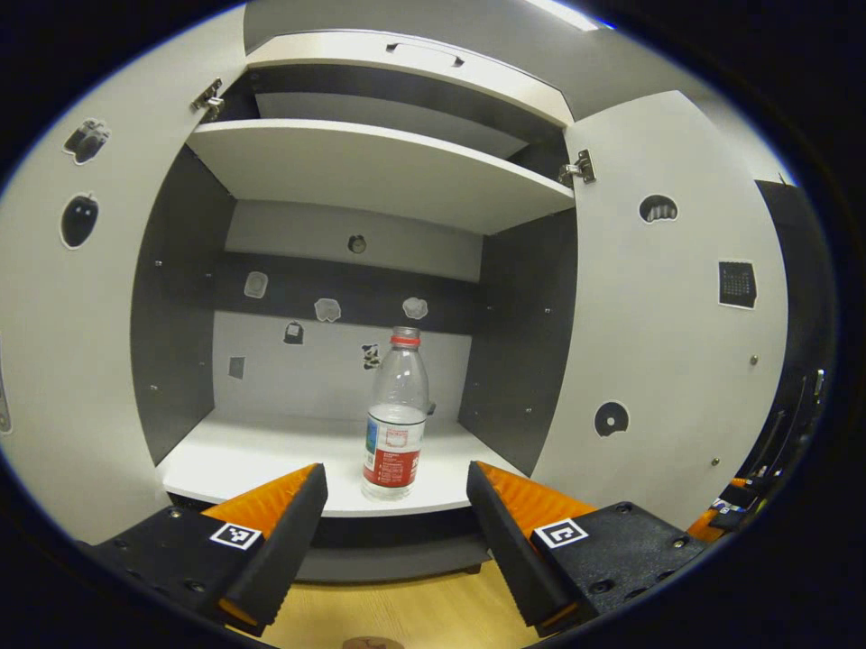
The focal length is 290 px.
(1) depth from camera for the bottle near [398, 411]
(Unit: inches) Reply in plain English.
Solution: Measured from the camera, the bottle near [398, 411] is 10.6 inches away.
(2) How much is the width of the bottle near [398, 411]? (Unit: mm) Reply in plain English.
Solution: In reality, the bottle near [398, 411] is 56 millimeters wide.
